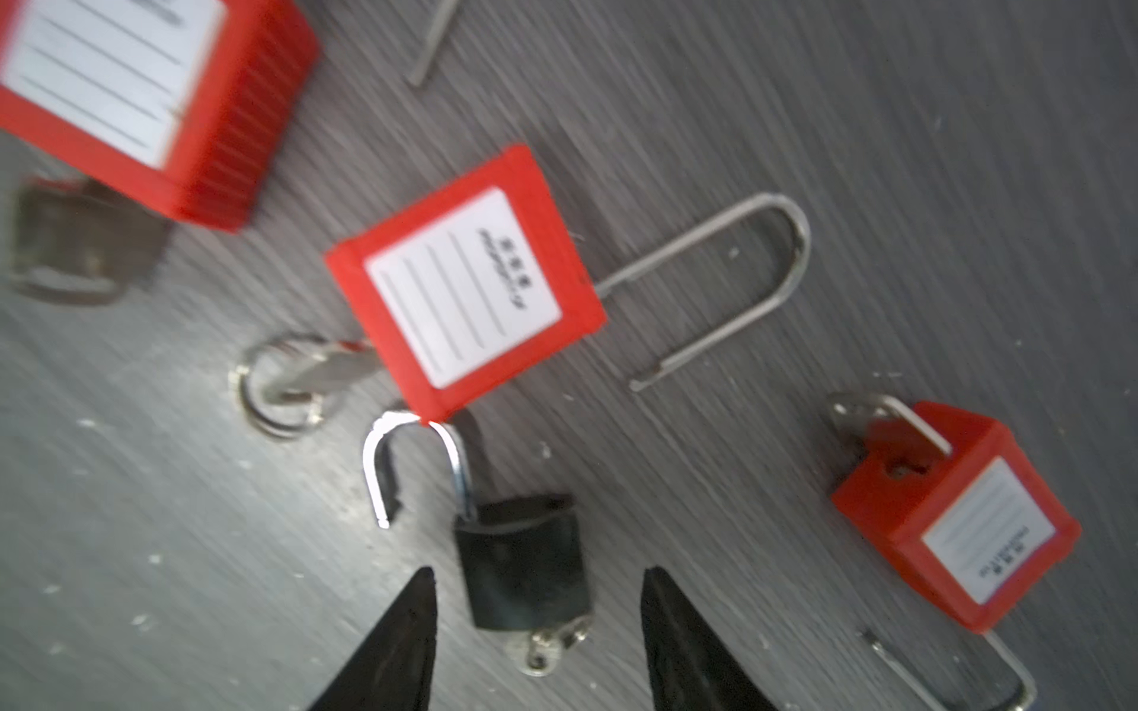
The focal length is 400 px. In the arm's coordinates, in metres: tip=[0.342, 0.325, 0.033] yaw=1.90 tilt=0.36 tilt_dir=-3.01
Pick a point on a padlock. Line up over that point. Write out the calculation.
Padlock: pixel (519, 537)
Going straight down, the gripper lands at: (537, 571)
Error right in the picture ≈ -0.004 m
Error up in the picture ≈ 0.009 m
Picture right, in the arm's axes = (cos(yaw), sin(yaw)) = (cos(1.90), sin(1.90)) = (-0.323, 0.946)
Picture up, in the arm's axes = (-sin(yaw), cos(yaw)) = (-0.946, -0.323)
Move = error right × picture right + error up × picture up = -0.004 × (-0.323, 0.946) + 0.009 × (-0.946, -0.323) = (-0.007, -0.007) m
Target = tip + move = (0.342, 0.325) + (-0.007, -0.007) = (0.335, 0.318) m
Distance to move = √((-0.007)² + (-0.007)²) = 0.010 m
Lined up before the move (within 0.02 m)? 0.010 < 0.02, so yes
